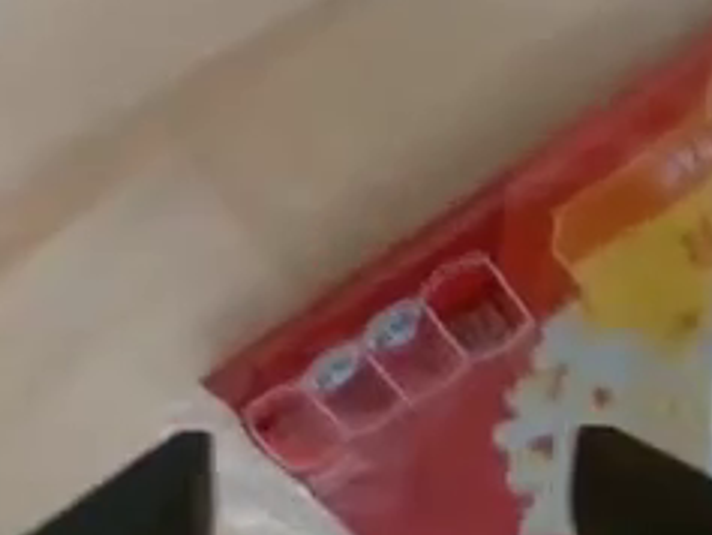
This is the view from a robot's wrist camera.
[INFO] depth at the surface at <572, 374>: 13.6 cm.
[INFO] direct distance the surface at <572, 374>–the surface at <611, 229>: 2.1 cm.
[INFO] distance camera to the surface at <503, 350>: 13.5 cm.
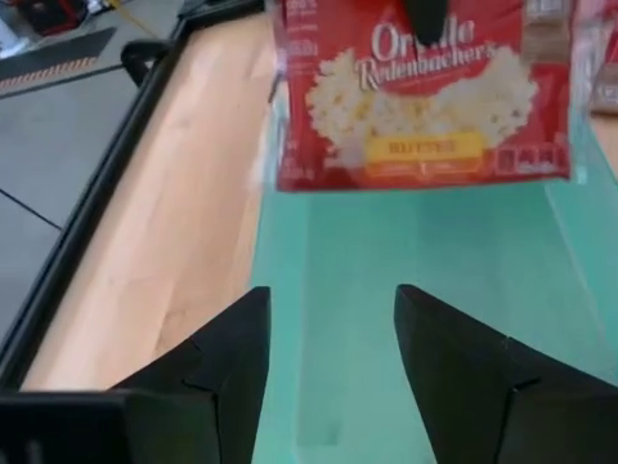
[INFO] depth at the surface at <545, 50>: 20.6 cm.
[INFO] direct distance the surface at <559, 226>–the surface at <97, 38>: 377.1 cm.
[INFO] distance camera to the surface at <157, 54>: 54.5 cm.
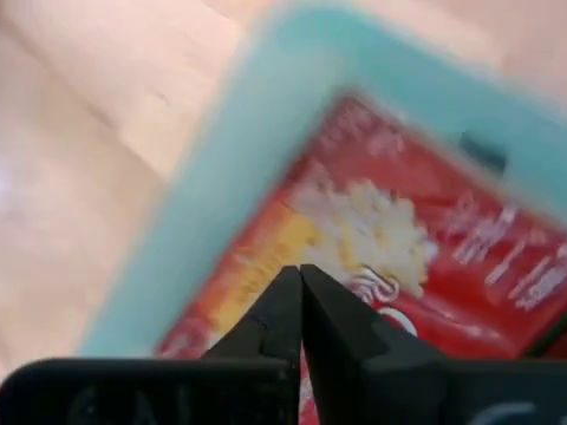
[INFO] depth at the surface at <523, 57>: 15.0 cm.
[INFO] direct distance the surface at <523, 57>–the surface at <566, 176>: 4.8 cm.
[INFO] distance camera to the surface at <201, 111>: 20.7 cm.
